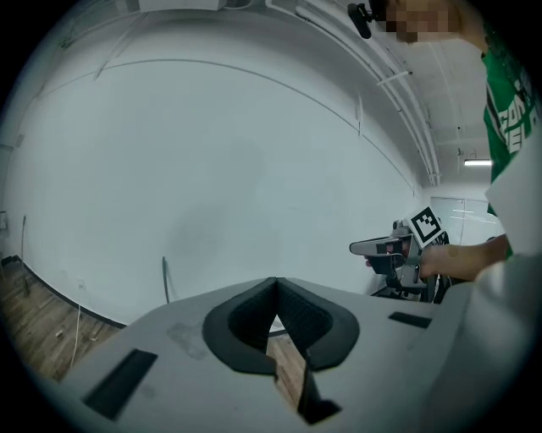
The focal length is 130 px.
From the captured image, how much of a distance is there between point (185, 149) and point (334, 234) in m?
1.239

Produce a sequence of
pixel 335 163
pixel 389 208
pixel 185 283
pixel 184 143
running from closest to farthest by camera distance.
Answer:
pixel 184 143 < pixel 185 283 < pixel 335 163 < pixel 389 208

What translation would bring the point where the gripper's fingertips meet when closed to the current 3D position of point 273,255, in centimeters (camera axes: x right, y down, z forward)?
(-0.8, 21.7, 73.4)

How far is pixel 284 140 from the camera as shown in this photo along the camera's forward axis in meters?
0.791

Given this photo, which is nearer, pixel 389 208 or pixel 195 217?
pixel 195 217

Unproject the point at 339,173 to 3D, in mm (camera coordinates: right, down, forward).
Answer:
(570, -366, 1002)

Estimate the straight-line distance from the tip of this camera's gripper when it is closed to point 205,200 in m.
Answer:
0.680

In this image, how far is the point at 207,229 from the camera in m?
0.675

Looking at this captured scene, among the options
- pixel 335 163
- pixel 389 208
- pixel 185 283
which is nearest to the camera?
pixel 185 283

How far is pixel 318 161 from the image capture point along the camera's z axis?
908 millimetres

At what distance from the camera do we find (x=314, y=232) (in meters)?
0.955

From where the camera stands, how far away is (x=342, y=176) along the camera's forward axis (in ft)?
3.343

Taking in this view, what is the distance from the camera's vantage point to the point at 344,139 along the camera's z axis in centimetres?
100.4

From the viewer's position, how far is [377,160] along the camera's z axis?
1.250 meters

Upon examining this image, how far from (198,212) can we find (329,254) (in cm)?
105.2

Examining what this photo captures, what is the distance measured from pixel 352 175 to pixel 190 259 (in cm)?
146.0

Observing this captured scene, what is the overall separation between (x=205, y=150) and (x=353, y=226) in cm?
136.4

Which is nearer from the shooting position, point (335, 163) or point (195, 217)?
point (195, 217)

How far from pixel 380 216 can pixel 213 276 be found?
75.07 inches

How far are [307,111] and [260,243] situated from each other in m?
1.081

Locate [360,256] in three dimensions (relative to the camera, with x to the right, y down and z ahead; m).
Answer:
(0.998, 0.466, 1.263)

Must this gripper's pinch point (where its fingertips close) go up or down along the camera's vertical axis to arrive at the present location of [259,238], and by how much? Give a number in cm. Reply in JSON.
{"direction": "down", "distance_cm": 9.1}

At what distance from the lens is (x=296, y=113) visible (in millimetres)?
805

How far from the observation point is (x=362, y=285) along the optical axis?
54.78 inches

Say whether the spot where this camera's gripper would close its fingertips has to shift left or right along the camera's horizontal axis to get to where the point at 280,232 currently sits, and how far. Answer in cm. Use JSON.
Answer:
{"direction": "right", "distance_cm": 4.3}

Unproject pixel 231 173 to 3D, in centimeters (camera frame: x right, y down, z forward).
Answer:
(-23.8, -24.4, 69.4)
